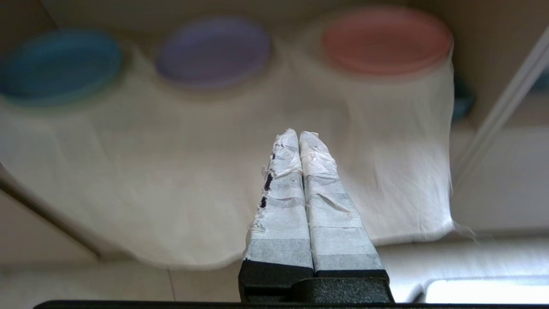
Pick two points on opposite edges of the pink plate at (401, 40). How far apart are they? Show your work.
Actual size ≈ 20.4 cm
Edges: (323, 40), (451, 40)
Apparent size = 451 − 323 = 128 px
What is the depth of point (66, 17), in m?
0.608
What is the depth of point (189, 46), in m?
0.518
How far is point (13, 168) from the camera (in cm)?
40.8
